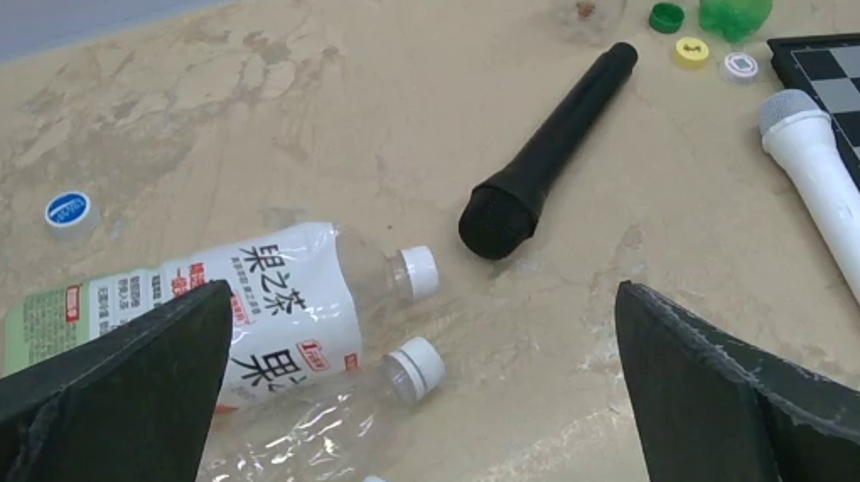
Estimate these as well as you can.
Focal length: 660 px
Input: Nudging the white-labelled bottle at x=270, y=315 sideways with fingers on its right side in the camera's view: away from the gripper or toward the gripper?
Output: away from the gripper
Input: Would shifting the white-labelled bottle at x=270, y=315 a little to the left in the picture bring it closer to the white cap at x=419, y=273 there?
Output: no
